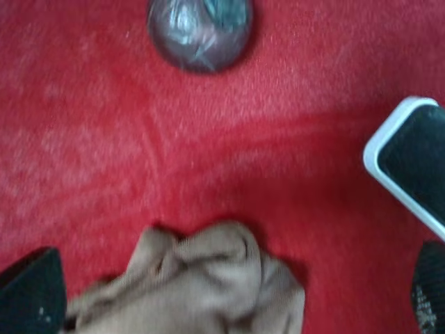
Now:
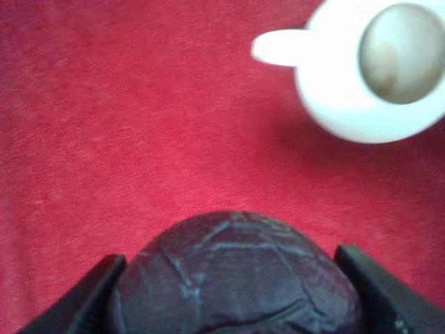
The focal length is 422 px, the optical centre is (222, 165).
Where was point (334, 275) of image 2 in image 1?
on the gripper
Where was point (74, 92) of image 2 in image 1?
out of view
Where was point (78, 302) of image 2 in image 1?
on the gripper
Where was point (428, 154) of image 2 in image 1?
out of view
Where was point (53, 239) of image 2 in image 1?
out of view
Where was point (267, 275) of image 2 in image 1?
out of view
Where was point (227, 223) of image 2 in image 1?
moved
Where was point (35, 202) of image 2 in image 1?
out of view
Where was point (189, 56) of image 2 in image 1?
out of view
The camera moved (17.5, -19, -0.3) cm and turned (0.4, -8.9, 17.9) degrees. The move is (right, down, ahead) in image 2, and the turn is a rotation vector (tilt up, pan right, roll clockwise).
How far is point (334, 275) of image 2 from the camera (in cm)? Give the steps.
In image 1: it moves with the camera, so can't triangulate
Depth ~ 9.0 cm
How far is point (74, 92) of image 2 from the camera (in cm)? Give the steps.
In image 1: out of view, so can't triangulate
Depth ~ 26.0 cm
